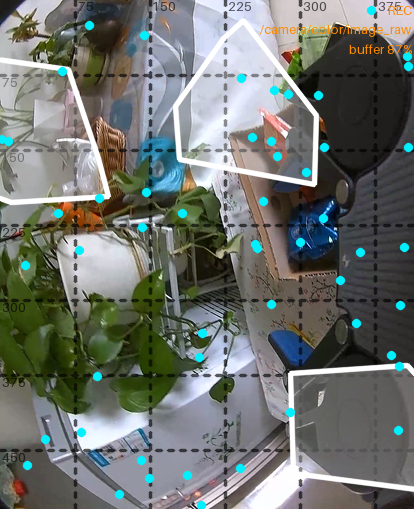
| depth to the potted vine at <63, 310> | 26.2 centimeters. |
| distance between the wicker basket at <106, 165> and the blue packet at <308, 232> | 35.8 centimeters. |
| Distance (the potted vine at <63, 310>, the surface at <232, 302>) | 50.7 centimeters. |
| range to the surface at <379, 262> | 4.3 centimeters. |
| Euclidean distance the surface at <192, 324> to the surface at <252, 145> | 28.0 centimeters. |
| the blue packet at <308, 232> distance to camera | 24.1 centimeters. |
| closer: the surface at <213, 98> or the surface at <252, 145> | The surface at <252, 145>. |
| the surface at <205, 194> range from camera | 37.7 centimeters. |
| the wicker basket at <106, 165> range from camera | 37.4 centimeters. |
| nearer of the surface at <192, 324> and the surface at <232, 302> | The surface at <192, 324>. |
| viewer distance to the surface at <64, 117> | 41.0 centimeters. |
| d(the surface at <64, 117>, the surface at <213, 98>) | 36.6 centimeters. |
